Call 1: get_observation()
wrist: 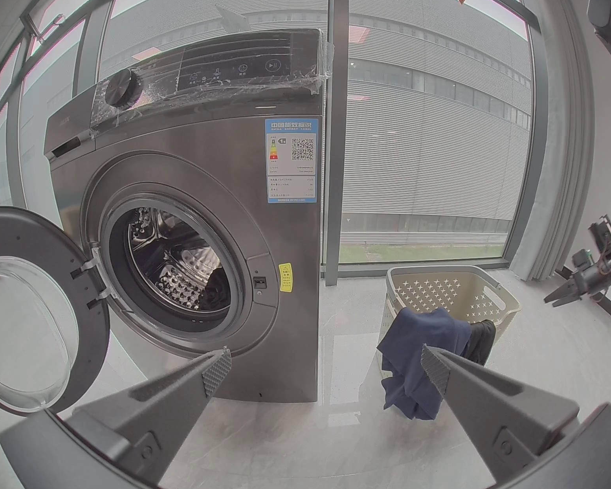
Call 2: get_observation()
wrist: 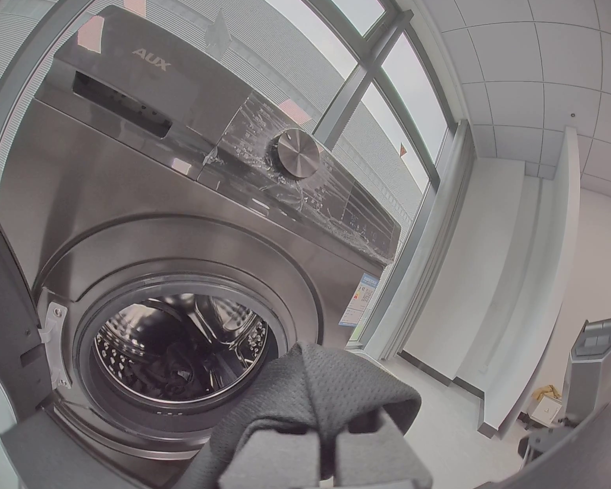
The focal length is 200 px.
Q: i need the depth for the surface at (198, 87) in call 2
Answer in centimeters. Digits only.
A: 15
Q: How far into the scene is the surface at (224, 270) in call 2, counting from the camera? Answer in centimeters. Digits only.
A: 24
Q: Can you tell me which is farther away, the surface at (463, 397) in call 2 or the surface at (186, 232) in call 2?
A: surface at (463, 397) in call 2
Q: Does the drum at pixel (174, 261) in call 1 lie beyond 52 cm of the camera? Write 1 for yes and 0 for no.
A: 1
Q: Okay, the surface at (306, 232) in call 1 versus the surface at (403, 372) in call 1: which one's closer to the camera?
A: surface at (306, 232) in call 1
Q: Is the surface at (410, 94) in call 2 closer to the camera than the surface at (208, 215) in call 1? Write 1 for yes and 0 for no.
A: 0
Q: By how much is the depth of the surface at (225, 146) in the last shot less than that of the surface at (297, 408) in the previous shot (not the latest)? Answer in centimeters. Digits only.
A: 33
